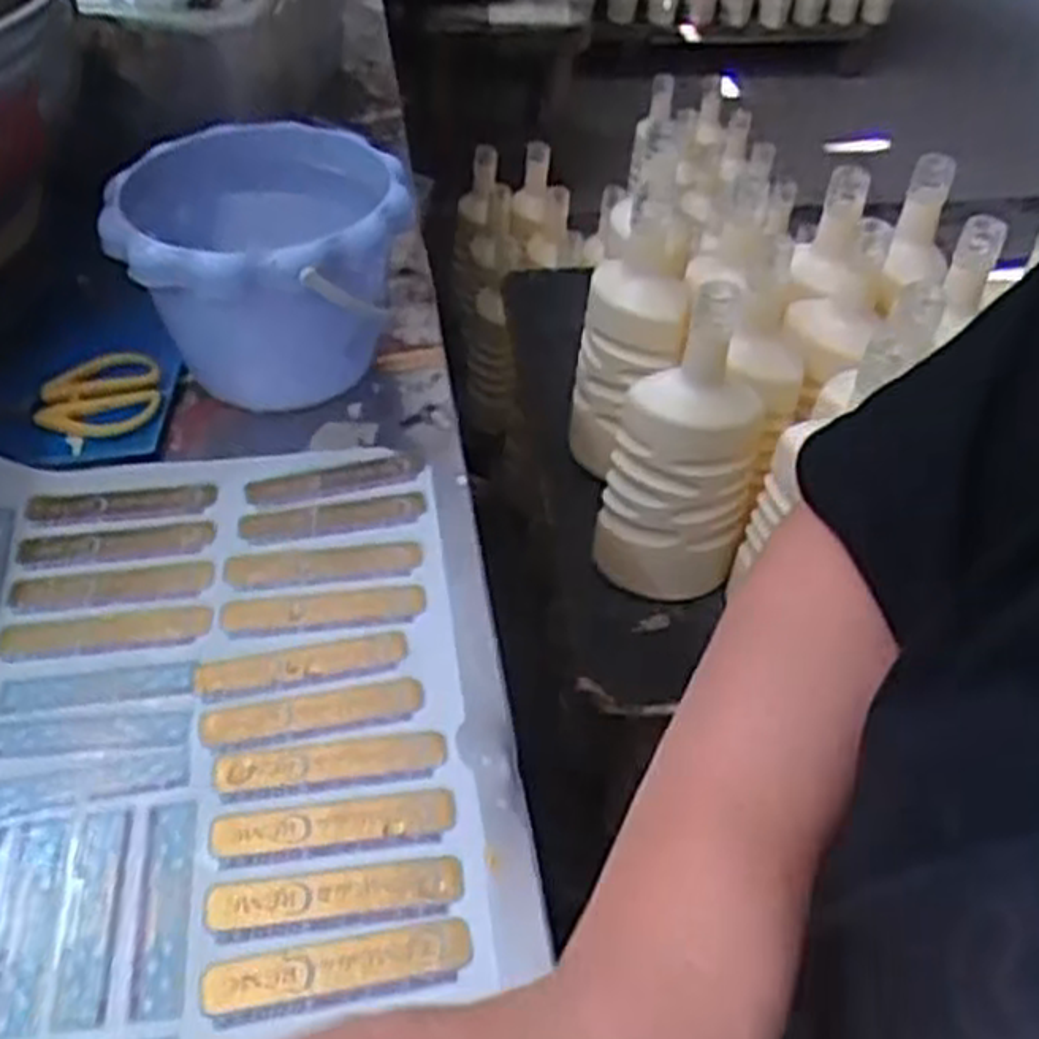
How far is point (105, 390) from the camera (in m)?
0.602
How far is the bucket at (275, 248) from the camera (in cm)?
59.9
